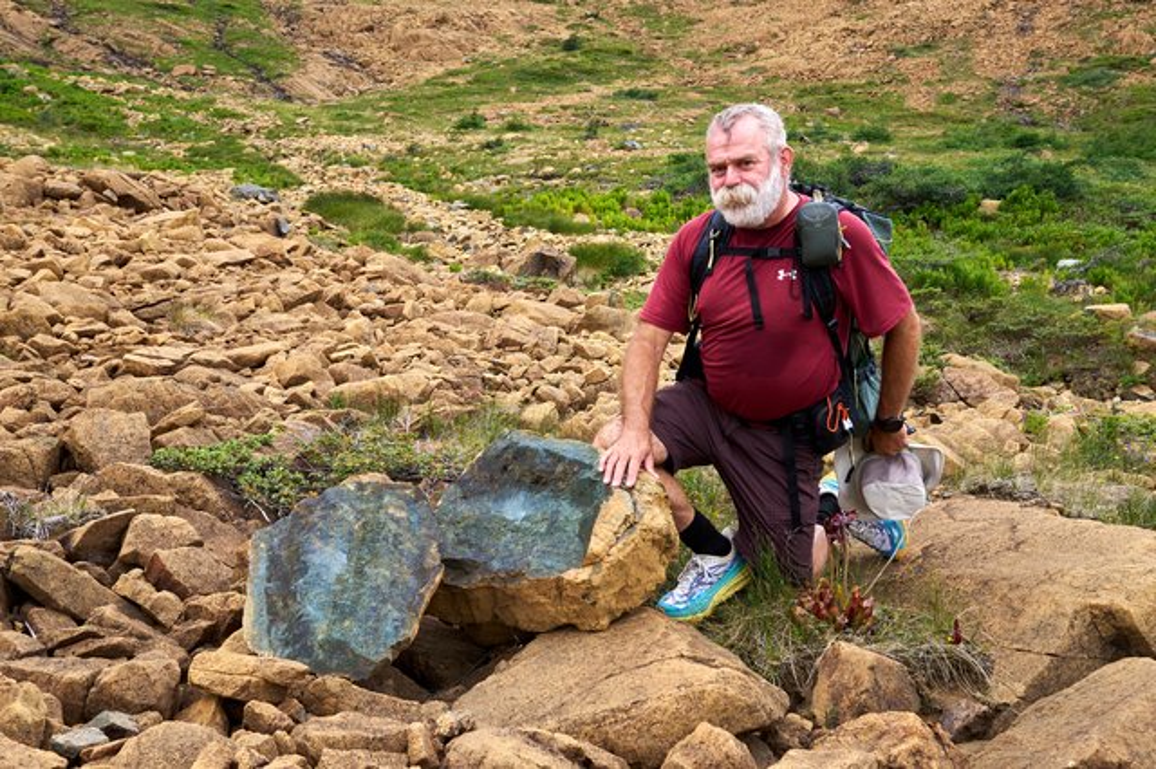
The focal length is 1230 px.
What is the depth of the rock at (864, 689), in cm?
340.2
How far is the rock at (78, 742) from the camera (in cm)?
284.4
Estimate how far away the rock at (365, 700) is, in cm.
319.7
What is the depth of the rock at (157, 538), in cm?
417.2
